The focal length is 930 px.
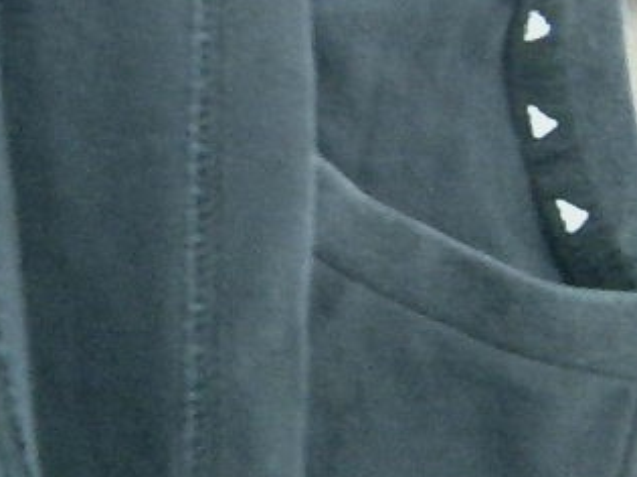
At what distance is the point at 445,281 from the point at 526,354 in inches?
0.79

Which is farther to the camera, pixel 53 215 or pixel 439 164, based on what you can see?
pixel 439 164

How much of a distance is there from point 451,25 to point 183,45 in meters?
0.052

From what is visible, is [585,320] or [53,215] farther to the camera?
[585,320]

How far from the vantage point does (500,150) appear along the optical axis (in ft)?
0.595

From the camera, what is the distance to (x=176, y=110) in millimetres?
159

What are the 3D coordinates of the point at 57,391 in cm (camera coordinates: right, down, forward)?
(-4.3, 2.5, 15.3)

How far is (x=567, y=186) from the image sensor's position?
18.4cm

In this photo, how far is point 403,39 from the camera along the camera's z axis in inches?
6.80

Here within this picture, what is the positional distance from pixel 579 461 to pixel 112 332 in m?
0.089

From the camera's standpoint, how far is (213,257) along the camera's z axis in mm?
160

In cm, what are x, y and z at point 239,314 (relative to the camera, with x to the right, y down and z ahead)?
(-1.4, 1.3, 16.2)

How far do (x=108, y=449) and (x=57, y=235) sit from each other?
36 mm

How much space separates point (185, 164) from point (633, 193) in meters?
0.088

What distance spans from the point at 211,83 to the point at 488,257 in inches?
2.36

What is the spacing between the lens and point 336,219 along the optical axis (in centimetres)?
16.9

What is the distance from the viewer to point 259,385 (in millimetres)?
164

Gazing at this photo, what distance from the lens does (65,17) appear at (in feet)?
0.501

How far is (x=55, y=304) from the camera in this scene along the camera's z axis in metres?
0.153

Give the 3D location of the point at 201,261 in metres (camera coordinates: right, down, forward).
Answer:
(-0.020, 0.004, 0.160)
